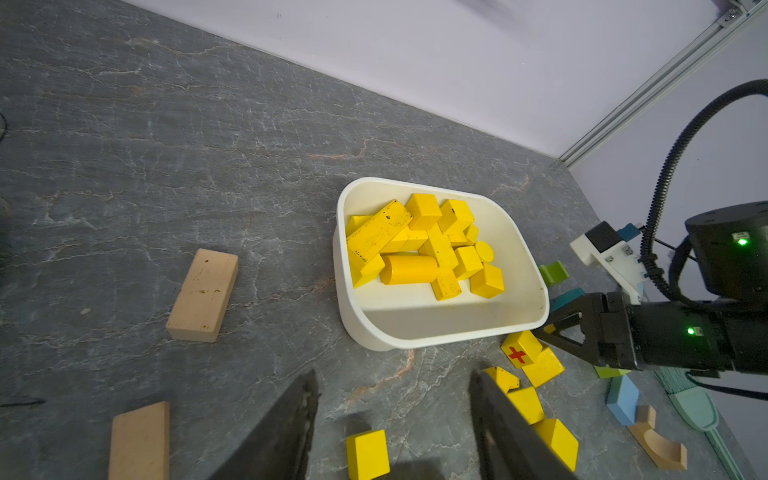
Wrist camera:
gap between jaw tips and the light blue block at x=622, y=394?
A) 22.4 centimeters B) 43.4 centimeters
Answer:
B
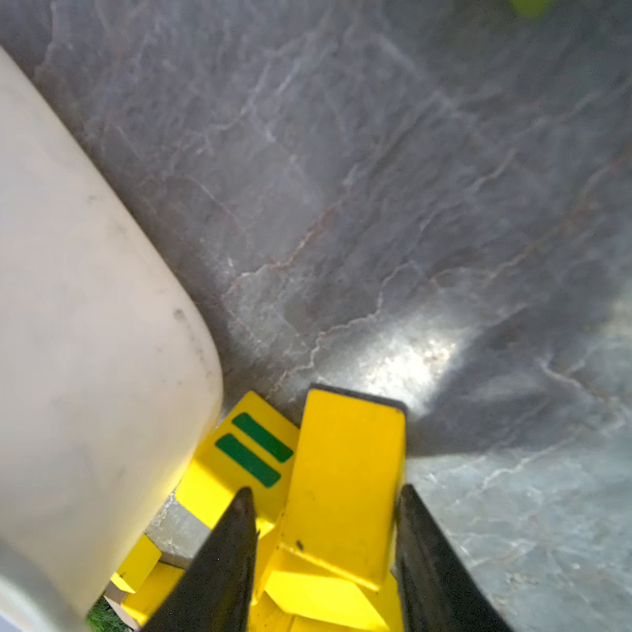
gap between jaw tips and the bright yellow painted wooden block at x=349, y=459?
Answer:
1.6 centimeters
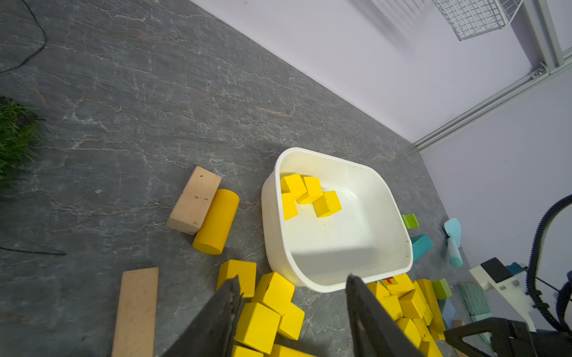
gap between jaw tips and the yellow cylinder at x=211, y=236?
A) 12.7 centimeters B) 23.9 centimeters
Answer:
A
